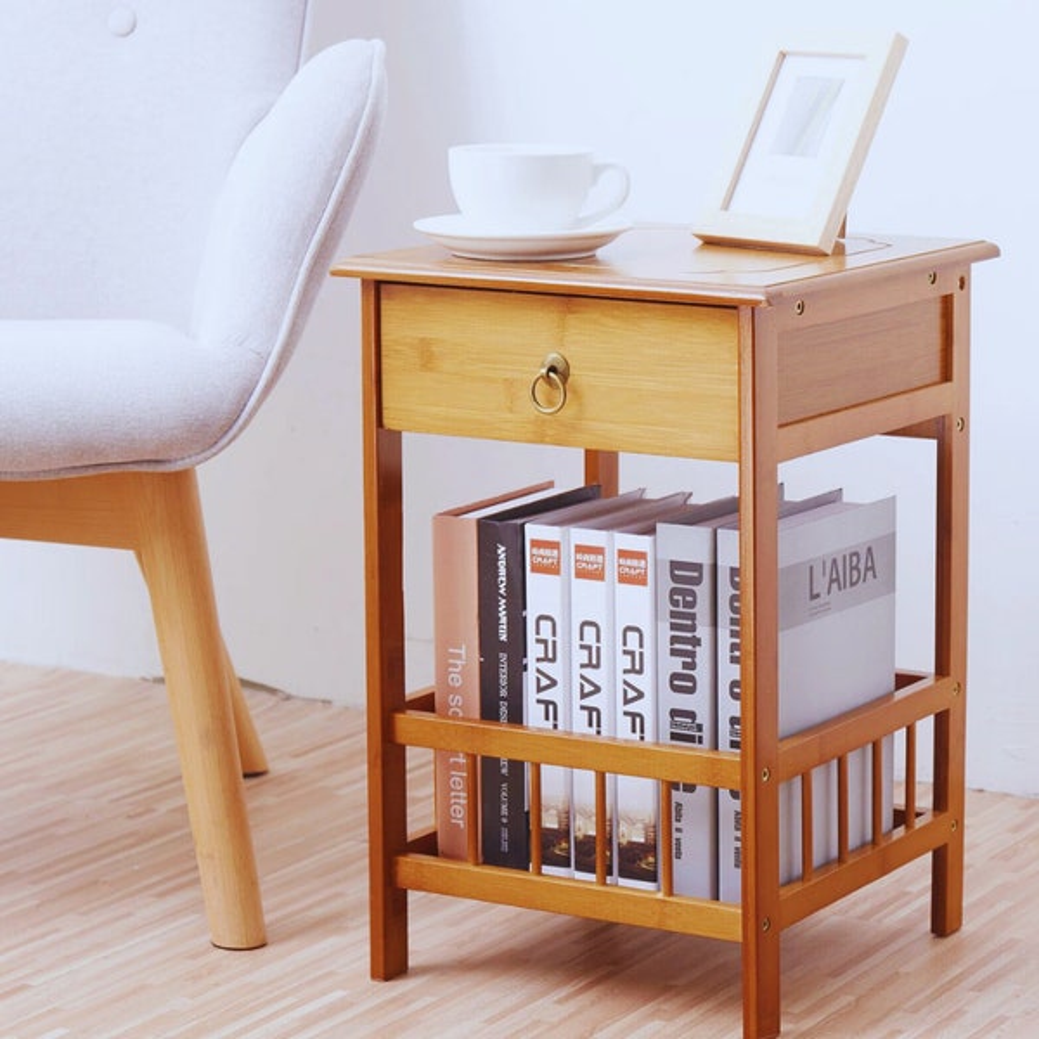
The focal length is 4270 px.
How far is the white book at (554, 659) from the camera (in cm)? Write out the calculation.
Opposite edges: (618, 496), (545, 873)
True span ≈ 26.6 cm
Span in the image = √((618 − 545)² + (873 − 496)²) = 384 px
Depth = focal length × true span / span in the image = 4270 × 26.6 / 384 = 295.8 cm
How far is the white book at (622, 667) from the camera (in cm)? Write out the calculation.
Opposite edges: (666, 500), (634, 887)
True span ≈ 26.8 cm
Span in the image = √((666 − 634)² + (887 − 500)²) = 388 px
Depth = focal length × true span / span in the image = 4270 × 26.8 / 388 = 294.9 cm
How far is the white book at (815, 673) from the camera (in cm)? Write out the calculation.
Opposite edges: (800, 500), (800, 876)
True span ≈ 26.2 cm
Span in the image = 876 − 500 = 376 px
Depth = focal length × true span / span in the image = 4270 × 26.2 / 376 = 297.5 cm
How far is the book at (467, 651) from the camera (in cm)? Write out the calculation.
Opposite edges: (521, 487), (445, 858)
True span ≈ 26.6 cm
Span in the image = √((521 − 445)² + (858 − 487)²) = 379 px
Depth = focal length × true span / span in the image = 4270 × 26.6 / 379 = 299.7 cm
